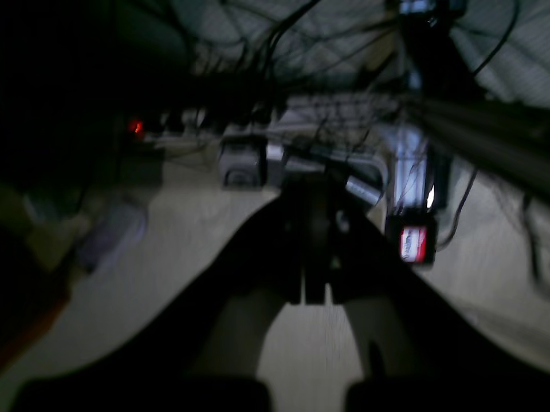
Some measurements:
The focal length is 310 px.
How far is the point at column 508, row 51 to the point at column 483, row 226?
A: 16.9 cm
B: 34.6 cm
B
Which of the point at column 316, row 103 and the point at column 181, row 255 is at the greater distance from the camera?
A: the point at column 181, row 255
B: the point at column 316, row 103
A
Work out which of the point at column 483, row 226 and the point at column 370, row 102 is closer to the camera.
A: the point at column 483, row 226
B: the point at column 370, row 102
B
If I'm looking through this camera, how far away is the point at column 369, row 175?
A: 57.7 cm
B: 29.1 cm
A
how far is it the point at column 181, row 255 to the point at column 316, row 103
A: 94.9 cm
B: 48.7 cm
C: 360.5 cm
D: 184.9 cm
B
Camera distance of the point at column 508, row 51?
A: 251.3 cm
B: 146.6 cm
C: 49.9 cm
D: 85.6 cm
C
